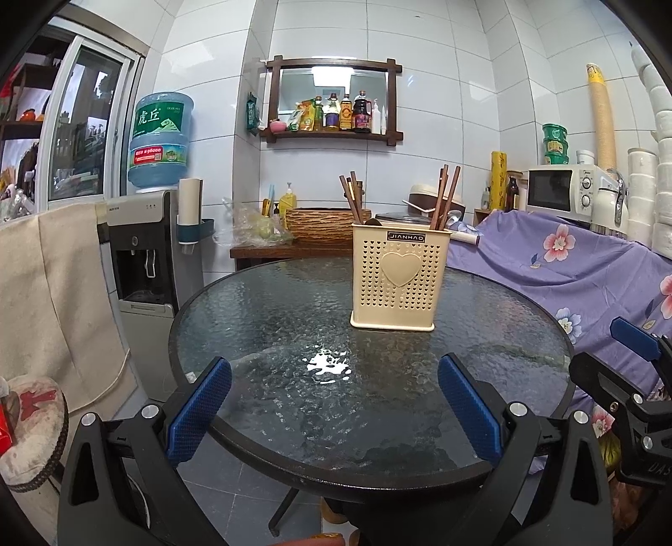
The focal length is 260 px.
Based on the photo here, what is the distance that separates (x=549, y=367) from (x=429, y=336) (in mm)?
202

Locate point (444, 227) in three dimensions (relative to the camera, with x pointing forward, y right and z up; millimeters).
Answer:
(369, 169, 85)

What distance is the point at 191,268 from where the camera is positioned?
0.94 metres

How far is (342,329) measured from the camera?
0.39m

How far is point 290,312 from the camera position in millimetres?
444

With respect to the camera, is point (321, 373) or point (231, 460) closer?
point (321, 373)

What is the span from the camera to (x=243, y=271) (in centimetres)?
67.2

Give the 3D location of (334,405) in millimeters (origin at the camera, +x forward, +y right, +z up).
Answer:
(237, -1, -122)

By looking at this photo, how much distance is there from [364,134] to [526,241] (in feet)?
3.11

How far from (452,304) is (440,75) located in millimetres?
1522

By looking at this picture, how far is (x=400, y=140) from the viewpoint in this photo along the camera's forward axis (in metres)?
1.25

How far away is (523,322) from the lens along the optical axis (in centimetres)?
40.1

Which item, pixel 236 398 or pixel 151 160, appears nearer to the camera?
pixel 236 398

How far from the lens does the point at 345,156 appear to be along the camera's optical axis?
1.30m

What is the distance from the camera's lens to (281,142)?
1262 mm

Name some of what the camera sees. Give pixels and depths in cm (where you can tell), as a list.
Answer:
- cream perforated utensil holder (397,280): 36.1 cm
- water dispenser (145,261)
- purple flowered cloth (580,273)
- round glass table (261,319)
- basket (319,225): 99.5 cm
- cushioned stool (30,424)

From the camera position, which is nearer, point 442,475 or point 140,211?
point 442,475

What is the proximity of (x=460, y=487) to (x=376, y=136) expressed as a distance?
1416 mm
